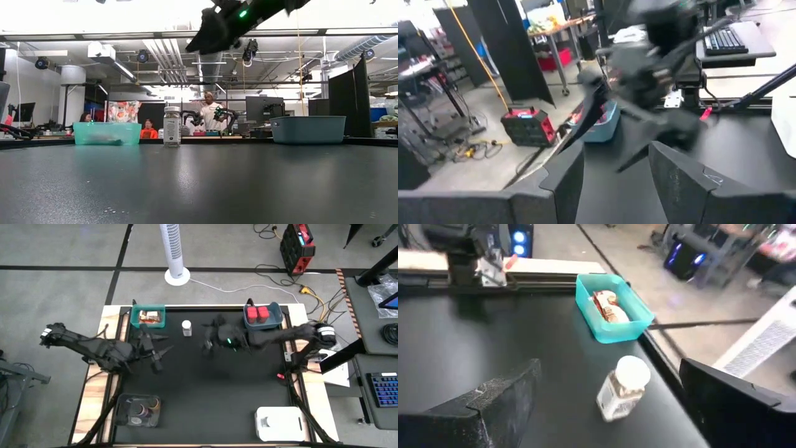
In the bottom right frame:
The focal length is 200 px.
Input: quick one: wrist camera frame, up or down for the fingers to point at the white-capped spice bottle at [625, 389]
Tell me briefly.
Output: Looks like down.
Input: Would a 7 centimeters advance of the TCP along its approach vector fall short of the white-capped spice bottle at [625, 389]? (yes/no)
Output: yes
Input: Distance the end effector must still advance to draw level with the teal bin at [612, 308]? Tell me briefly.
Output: 38.2 centimeters ahead.
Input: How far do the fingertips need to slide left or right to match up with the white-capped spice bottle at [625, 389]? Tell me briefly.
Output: From here, 2.6 centimeters right.
